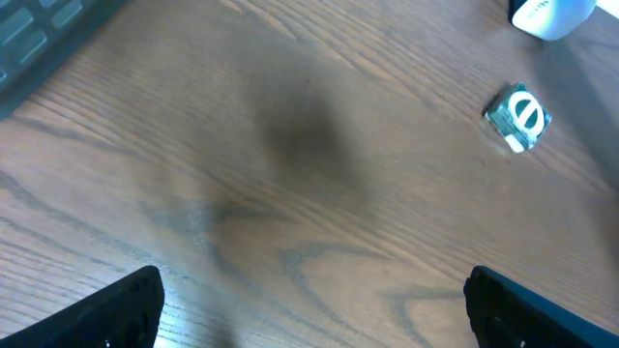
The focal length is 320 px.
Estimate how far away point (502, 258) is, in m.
0.341
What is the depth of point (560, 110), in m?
0.424
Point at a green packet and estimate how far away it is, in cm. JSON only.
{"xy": [516, 115], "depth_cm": 37.0}
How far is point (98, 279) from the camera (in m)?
0.233
